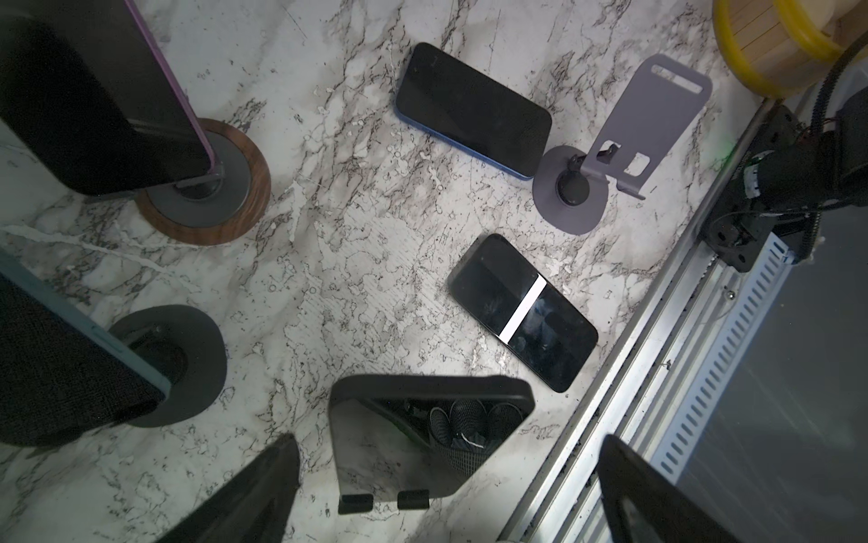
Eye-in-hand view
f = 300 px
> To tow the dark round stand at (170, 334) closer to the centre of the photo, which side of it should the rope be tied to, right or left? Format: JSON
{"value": "right"}
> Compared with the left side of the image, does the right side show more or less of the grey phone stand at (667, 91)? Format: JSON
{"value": "more"}
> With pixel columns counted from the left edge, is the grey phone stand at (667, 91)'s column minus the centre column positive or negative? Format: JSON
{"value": "positive"}
